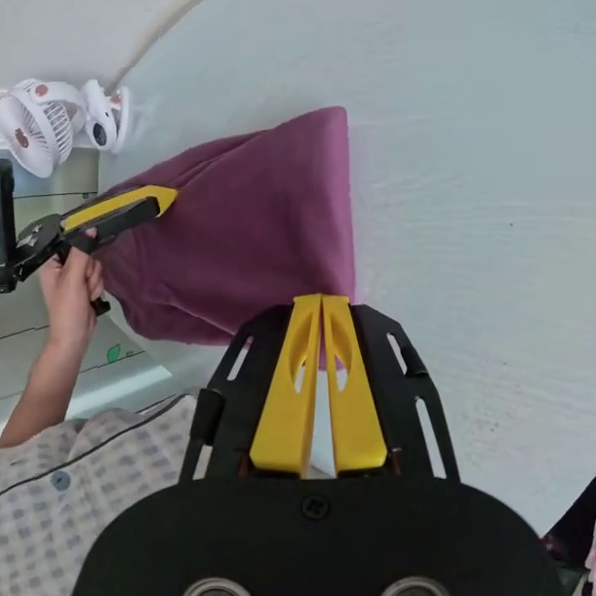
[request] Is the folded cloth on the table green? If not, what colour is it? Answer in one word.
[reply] Purple
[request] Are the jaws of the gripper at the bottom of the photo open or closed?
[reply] The gripper is closed, with its tips together.
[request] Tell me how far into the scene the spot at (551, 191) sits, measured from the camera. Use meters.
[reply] around 0.112 m
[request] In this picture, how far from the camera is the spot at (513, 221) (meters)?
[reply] around 0.133 m
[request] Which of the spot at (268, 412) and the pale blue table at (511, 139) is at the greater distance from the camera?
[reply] the pale blue table at (511, 139)
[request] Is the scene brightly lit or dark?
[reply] The scene is brightly lit.
